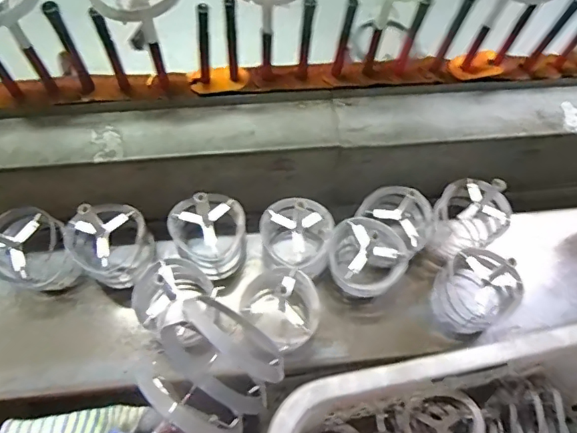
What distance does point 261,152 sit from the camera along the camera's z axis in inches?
28.27

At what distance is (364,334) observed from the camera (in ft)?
2.638

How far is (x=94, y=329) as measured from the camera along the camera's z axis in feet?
2.542

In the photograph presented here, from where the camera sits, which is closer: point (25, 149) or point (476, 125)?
point (25, 149)

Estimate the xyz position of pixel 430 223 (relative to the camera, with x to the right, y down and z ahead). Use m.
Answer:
(0.240, 0.012, 0.815)

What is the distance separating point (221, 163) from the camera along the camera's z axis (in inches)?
28.44

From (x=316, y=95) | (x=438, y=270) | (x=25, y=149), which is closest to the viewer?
(x=25, y=149)

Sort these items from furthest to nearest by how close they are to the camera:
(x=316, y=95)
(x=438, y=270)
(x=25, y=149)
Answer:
(x=438, y=270), (x=316, y=95), (x=25, y=149)

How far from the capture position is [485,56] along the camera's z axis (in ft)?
2.556

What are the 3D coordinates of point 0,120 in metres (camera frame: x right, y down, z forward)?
(-0.428, -0.143, 0.717)

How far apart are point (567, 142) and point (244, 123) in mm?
535

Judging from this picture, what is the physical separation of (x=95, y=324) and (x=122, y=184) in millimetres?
232

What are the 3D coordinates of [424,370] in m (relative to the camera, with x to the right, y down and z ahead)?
(0.182, 0.205, 0.647)

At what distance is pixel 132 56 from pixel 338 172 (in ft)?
1.281

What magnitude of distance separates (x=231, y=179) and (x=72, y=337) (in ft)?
1.185

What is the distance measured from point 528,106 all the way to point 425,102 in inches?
6.94

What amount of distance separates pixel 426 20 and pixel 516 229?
608 mm

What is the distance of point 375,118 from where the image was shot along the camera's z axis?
0.756 metres

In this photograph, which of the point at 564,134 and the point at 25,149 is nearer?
the point at 25,149

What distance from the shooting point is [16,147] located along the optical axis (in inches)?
26.88

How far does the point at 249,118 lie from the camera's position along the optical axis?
726mm

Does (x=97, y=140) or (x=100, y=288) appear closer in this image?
(x=97, y=140)

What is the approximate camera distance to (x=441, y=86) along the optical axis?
0.779 m
